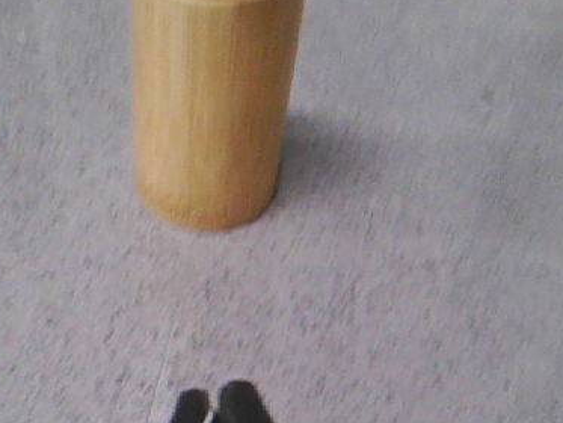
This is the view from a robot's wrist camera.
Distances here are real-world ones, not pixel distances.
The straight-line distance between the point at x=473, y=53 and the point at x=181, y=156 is 295 mm.
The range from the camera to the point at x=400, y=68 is 538 mm.
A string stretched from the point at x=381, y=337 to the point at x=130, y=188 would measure 158 mm.
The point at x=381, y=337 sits 352 mm from the camera.
